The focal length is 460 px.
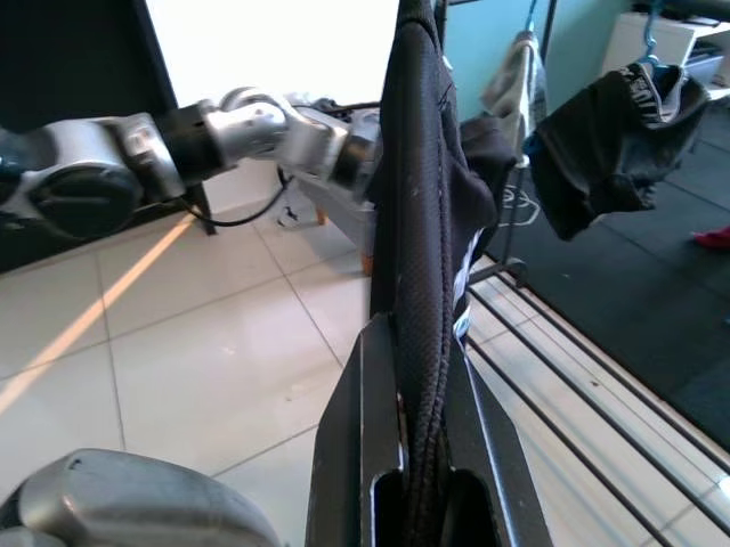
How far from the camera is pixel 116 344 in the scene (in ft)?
4.25

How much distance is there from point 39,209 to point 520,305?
3.779 feet

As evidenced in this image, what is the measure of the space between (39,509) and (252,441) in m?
0.77

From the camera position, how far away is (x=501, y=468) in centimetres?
6.3

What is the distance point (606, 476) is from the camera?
35.61 inches

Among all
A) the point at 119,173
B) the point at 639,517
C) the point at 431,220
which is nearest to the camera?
the point at 431,220

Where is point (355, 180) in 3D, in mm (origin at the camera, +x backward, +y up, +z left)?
(-394, 74, 8)

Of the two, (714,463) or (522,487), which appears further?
(714,463)

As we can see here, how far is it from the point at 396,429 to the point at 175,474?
42.1 centimetres

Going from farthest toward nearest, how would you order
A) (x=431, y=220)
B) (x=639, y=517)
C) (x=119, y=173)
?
(x=639, y=517)
(x=119, y=173)
(x=431, y=220)

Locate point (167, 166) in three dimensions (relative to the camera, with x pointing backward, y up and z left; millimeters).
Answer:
(-333, 73, 143)

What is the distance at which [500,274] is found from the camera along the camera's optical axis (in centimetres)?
133.0

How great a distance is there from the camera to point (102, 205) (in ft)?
1.04

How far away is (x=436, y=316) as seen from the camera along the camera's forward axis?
76 millimetres

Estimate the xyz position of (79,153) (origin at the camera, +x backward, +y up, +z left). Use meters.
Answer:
(-0.303, 0.075, 0.189)

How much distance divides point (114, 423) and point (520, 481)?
1284 millimetres

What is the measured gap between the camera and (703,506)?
0.86m

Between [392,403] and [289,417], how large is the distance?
3.593 ft

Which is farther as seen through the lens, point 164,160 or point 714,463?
point 714,463

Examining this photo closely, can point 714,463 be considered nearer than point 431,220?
No

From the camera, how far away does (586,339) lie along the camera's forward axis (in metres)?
1.17

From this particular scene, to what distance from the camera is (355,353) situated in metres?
0.08

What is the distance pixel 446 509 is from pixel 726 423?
123.7 cm
